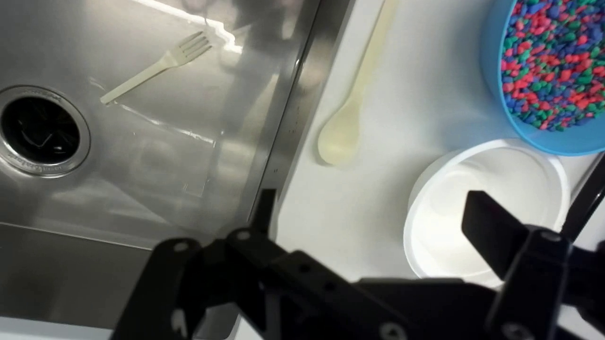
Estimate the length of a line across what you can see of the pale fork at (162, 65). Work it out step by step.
Real size: about 15.0 cm
Opposite edges: (104, 104), (206, 37)
Apparent size = sqrt((206 - 104)^2 + (104 - 37)^2) = 122 px
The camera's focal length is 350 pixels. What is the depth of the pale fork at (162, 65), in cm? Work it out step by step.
Distance from the camera = focal length * real size / apparent size = 350 * 15.0 / 122 = 43.0 cm
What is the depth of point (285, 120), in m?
0.467
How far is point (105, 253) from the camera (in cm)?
48.7
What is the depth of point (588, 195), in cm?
36.1
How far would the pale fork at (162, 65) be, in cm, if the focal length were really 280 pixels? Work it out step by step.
Distance from the camera = focal length * real size / apparent size = 280 * 15.0 / 122 = 34.4 cm
